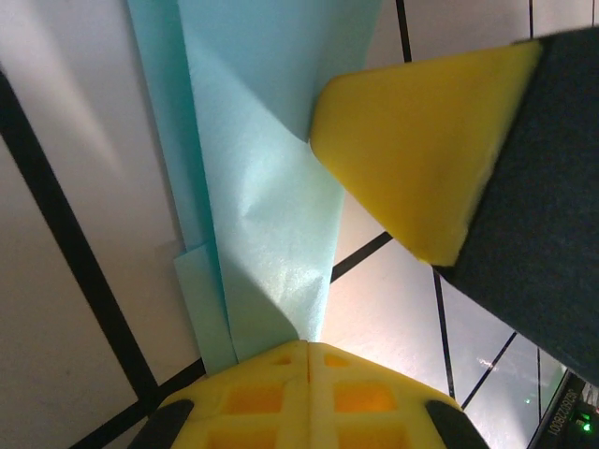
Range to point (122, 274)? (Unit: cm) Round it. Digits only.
7

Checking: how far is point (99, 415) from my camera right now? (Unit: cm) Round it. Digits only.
7

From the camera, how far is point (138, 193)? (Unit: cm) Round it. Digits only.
7

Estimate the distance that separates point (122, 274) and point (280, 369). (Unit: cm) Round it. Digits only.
4

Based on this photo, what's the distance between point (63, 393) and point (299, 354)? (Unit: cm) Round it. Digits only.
5

